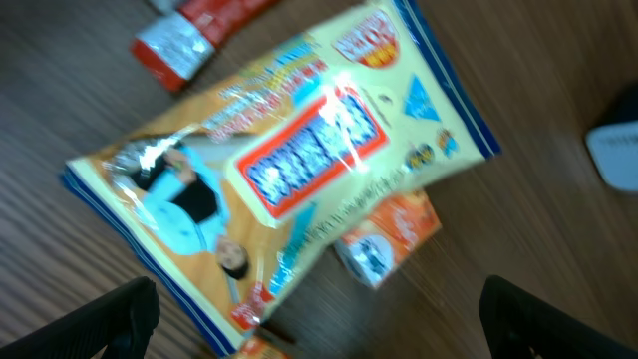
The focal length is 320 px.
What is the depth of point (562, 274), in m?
0.346
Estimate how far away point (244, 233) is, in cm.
18.5
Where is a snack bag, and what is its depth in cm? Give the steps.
Position in the image: (231, 188)
Endpoints: (143, 261), (455, 77)
Size in pixels = sqrt((455 - 143)^2 + (261 - 77)^2) = 362 px
True size: about 21.9 cm
Distance = focal length * true size / size in pixels = 320 * 21.9 / 362 = 19.4 cm
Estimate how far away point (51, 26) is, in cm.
16.4
